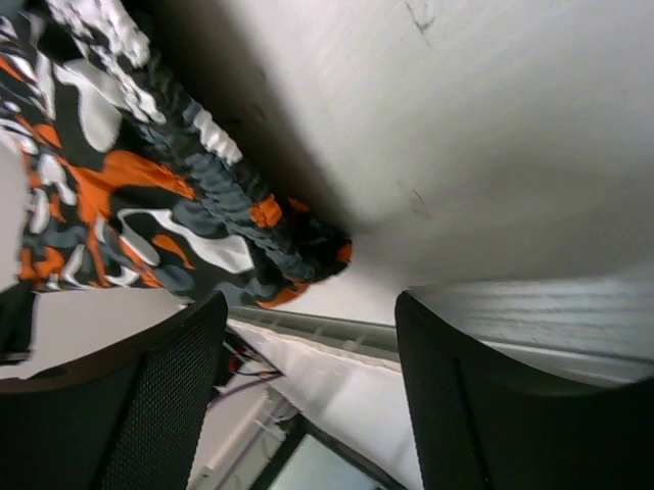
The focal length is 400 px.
which farther pixel 114,188 or pixel 606,321: Pixel 114,188
depth at pixel 225,124: 13.1 centimeters
camera depth of pixel 36,278: 43.0 centimeters
depth at pixel 517,279: 9.9 centimeters
pixel 38,471 z distance from camera: 5.6 centimeters
camera-to-pixel 467,251 distance: 10.4 centimeters
spatial distance pixel 606,321 to pixel 225,124: 12.1 centimeters
